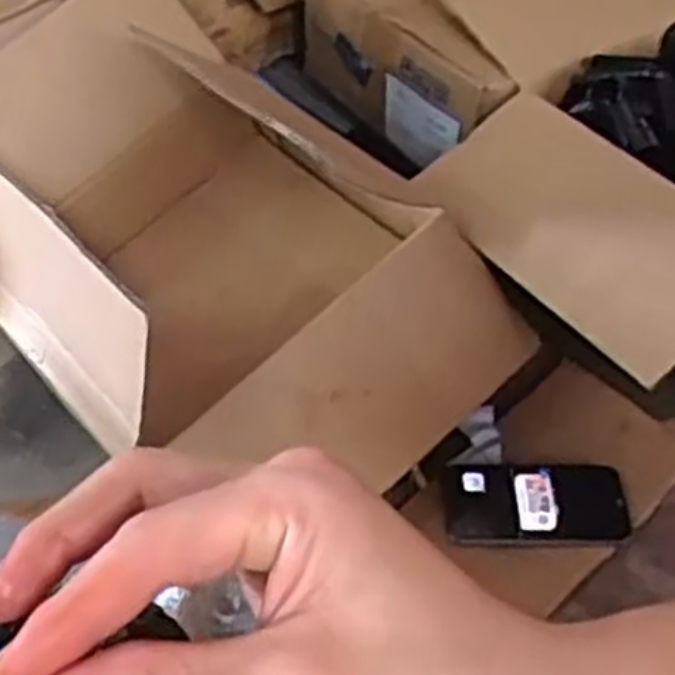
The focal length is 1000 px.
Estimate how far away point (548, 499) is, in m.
0.816
